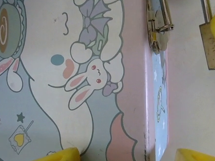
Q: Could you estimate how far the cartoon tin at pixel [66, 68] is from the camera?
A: 9.2 centimeters.
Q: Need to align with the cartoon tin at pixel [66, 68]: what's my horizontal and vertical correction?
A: Left by 3.0 centimeters; up by 4.0 centimeters.
